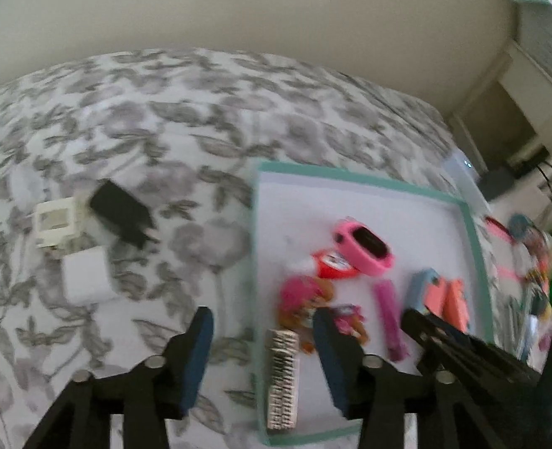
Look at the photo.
> Say how far the white square plug @ (88, 276) is from the teal-rimmed white tray @ (363, 179). (in millimeters)
265 millimeters
> Checking: how far is the white square plug @ (88, 276) from my camera right now? (in millimeters)
153 millimeters
> How far away does the black charger @ (120, 213) sit from the point where this was shot? (in millimeters)
169 millimeters
> Looking at this photo, is the teal-rimmed white tray @ (363, 179) farther from the camera than the silver patterned lighter @ (283, 379)? Reply YES or NO.
YES
> Less than 480 millimeters between the lens and the surface at (130, 244)? Reply YES or NO.
YES
